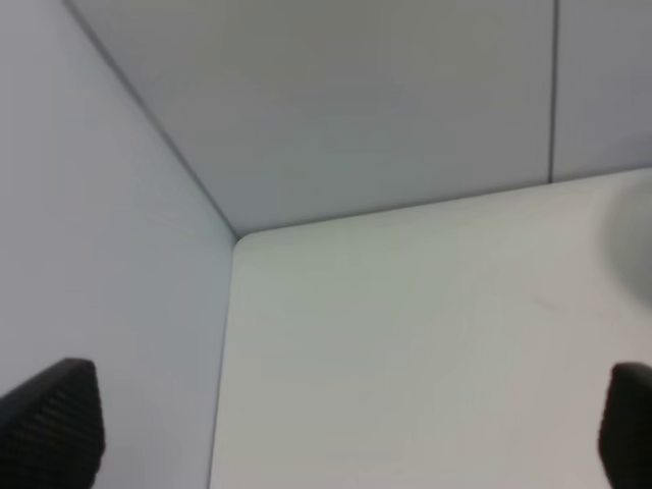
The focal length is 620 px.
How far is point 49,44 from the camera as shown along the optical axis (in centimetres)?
50.8

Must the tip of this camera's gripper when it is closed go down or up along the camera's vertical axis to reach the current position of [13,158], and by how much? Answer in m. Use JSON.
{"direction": "up", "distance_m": 0.095}

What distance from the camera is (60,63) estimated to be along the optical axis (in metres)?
0.52

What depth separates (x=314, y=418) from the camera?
25.10 inches

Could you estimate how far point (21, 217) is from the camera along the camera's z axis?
447 millimetres

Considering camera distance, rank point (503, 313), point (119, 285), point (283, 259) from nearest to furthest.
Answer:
point (119, 285) → point (503, 313) → point (283, 259)

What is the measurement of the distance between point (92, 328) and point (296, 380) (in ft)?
0.78

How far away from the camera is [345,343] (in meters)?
0.68

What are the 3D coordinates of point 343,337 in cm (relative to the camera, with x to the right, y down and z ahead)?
(1.3, 9.8, 68.0)

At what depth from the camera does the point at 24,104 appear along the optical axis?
46.7 centimetres

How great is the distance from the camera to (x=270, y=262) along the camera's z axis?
768 mm

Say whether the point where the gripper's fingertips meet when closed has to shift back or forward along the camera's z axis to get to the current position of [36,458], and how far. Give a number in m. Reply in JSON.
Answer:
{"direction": "back", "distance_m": 0.025}

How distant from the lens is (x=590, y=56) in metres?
0.57

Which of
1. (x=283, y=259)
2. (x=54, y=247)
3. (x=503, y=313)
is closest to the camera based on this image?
(x=54, y=247)

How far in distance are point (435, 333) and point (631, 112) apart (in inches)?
11.75

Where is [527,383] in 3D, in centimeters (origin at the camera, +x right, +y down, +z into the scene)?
(19.0, 13.1, 60.4)

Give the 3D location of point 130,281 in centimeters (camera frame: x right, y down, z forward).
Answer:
(-18.2, 3.0, 56.4)

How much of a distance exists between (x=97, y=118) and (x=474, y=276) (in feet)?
1.36

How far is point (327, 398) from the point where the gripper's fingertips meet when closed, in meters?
0.54

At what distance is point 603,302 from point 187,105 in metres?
0.47

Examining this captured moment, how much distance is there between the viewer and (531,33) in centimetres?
55.5

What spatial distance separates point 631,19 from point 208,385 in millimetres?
541

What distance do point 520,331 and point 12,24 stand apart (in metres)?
0.53

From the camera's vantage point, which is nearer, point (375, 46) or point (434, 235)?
point (375, 46)

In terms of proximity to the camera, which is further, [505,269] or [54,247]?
[505,269]

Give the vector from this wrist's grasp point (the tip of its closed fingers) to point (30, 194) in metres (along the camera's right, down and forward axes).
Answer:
(-0.224, -0.070, 0.333)

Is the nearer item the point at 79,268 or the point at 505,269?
the point at 79,268
